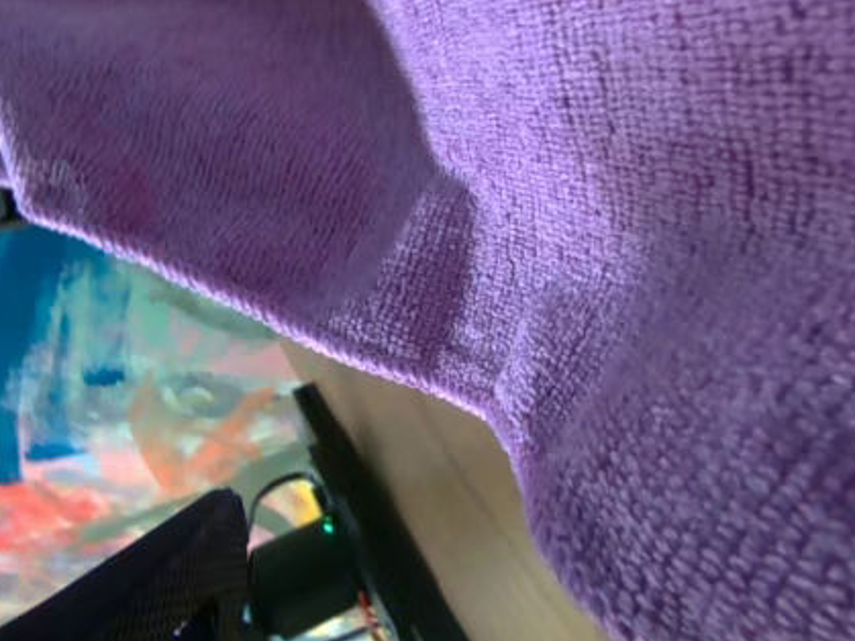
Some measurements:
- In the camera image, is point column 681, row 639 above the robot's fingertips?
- No.
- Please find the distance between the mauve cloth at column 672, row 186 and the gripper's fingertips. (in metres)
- Close to 0.056 metres.
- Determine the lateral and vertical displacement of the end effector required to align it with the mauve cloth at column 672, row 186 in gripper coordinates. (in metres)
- Move 0.025 metres to the right and 0.049 metres up.
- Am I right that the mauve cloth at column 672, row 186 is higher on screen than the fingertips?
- Yes.
